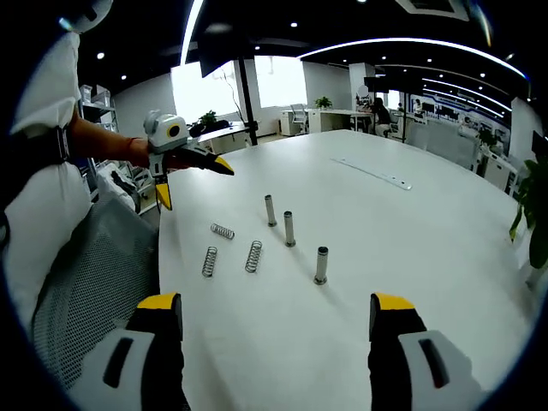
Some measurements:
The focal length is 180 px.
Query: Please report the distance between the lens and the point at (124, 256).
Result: Somewhere near 22.4 centimetres.
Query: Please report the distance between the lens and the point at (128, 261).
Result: Somewhere near 22.7 centimetres.
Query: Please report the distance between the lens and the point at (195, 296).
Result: Somewhere near 21.2 centimetres.
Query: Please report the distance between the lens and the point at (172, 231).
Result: Somewhere near 34.4 centimetres.
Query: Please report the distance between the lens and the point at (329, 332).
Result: Somewhere near 15.9 centimetres.
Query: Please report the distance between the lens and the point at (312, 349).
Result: Somewhere near 14.5 centimetres.
